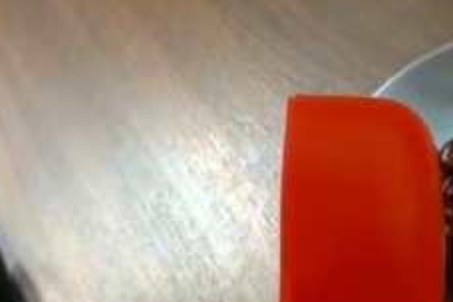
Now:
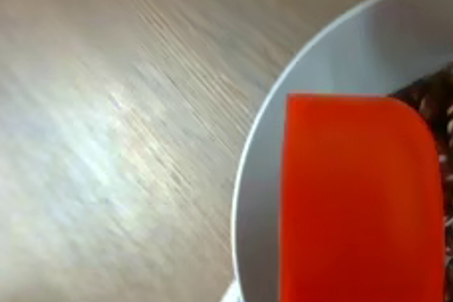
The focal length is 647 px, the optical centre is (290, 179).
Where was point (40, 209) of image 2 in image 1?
[145, 244]
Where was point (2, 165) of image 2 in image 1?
[115, 204]
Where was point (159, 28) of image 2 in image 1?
[256, 81]
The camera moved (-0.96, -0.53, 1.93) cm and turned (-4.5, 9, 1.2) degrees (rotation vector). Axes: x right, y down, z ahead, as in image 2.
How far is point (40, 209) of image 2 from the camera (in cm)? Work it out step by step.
In image 1: (145, 244)
Lens distortion: small
With the camera's turn undone = (145, 244) rotated by (4.5, -9, -1.2) degrees = (35, 199)
Shift in y = 199 - 209 = -10 px
Pixels from centre = 199 - 179 = 20 px
Depth = (focal length * move down - pixels from centre * move ahead) / shift = (647 * (-0.53) - 20 * 1.93) / (-10) = (-342.91 - 38.6) / (-10) = -381.51 / (-10) = 38.2 cm
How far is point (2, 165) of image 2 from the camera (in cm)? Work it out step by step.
In image 1: (115, 204)
Lens distortion: small
With the camera's turn undone = (115, 204) rotated by (4.5, -9, -1.2) degrees = (0, 158)
Shift in y = 158 - 165 = -7 px, too small to triangulate
Depth by eye ~ 39.7 cm
